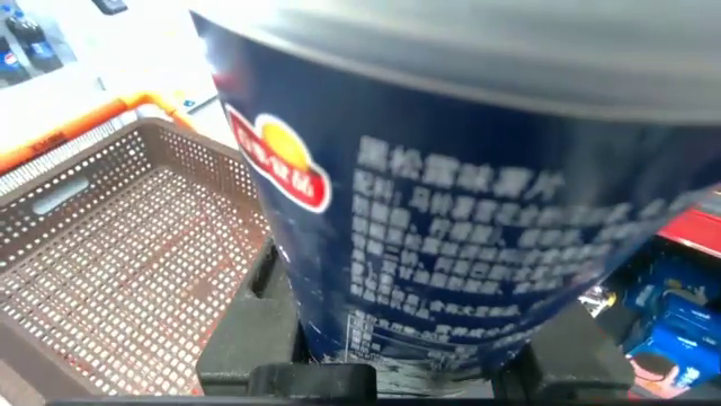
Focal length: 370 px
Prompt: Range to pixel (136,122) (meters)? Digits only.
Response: 0.604

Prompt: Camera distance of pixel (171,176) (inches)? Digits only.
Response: 23.8

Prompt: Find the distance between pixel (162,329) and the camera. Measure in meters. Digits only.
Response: 0.453

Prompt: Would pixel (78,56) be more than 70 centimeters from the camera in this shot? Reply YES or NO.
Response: YES.

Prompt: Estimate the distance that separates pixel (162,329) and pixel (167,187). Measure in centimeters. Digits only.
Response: 23.9

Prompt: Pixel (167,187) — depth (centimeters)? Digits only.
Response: 59.0

